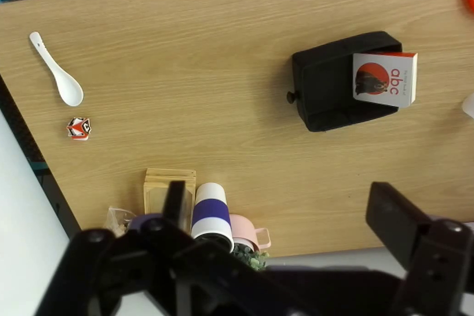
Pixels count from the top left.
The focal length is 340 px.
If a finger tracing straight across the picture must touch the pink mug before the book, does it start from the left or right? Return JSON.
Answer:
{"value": "left"}
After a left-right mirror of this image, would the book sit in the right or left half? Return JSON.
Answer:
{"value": "left"}
